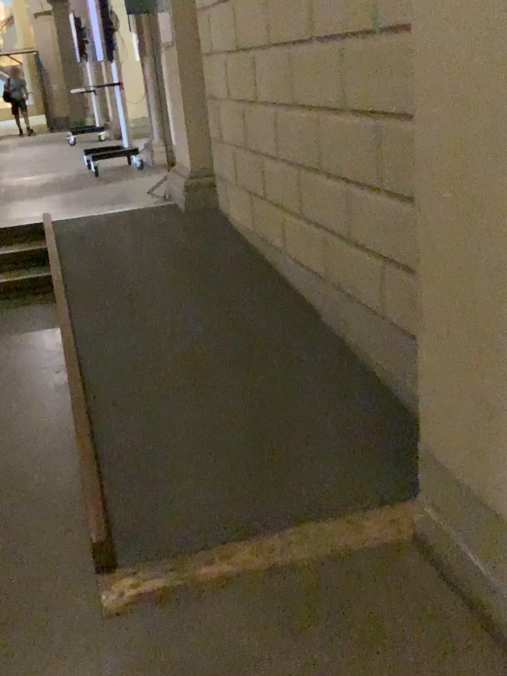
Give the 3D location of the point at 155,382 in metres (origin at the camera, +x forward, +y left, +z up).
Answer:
(3.42, 0.43, -0.19)

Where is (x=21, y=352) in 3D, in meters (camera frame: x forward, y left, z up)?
(4.37, 1.30, -0.08)

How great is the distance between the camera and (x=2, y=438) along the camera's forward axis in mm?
3354

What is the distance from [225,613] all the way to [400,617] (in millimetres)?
470

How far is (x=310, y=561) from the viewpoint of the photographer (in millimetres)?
2333

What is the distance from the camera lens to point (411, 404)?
3.02 metres

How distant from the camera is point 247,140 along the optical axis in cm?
471

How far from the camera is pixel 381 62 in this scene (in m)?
2.76

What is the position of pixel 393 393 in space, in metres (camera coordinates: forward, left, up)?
(3.17, -0.55, -0.22)

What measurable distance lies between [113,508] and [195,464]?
362mm

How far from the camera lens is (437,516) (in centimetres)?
222

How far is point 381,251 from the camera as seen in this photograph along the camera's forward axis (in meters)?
3.14

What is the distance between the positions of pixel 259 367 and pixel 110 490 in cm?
102

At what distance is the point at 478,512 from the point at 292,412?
1.21 metres

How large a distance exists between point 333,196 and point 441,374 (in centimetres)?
164

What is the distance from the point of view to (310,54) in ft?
11.3

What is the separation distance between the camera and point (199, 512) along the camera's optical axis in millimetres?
2594
